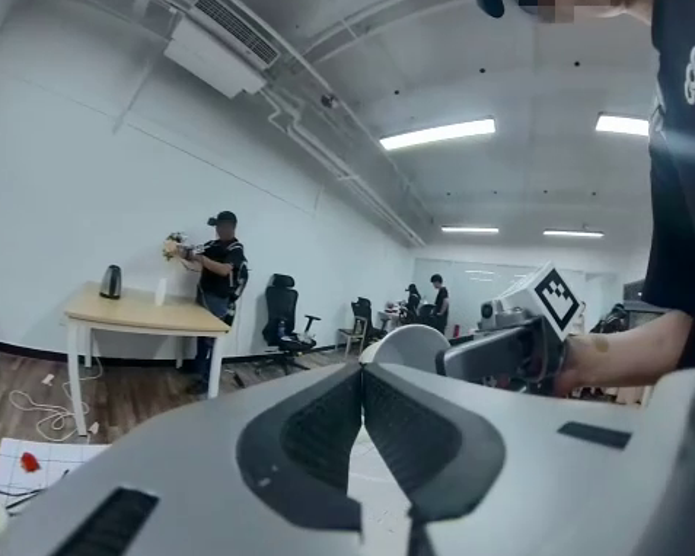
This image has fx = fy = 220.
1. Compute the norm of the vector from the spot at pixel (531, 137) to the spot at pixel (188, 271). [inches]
183.5
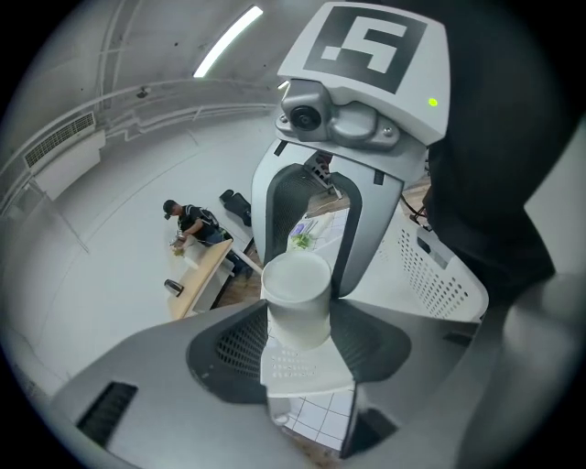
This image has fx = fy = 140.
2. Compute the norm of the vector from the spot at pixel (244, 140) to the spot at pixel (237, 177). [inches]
50.7
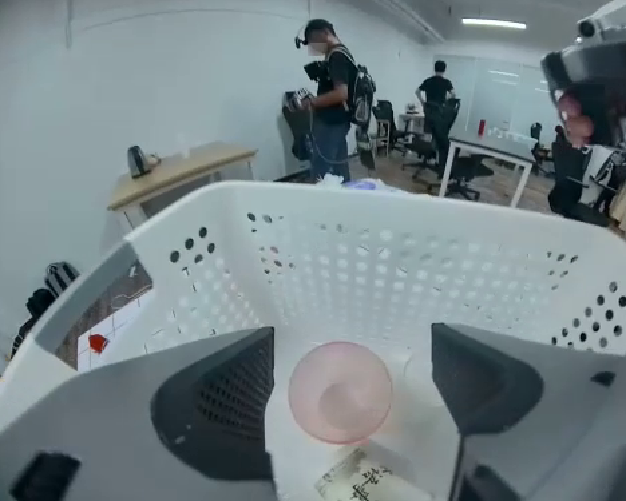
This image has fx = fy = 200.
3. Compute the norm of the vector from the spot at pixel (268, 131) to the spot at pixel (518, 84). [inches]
202.1
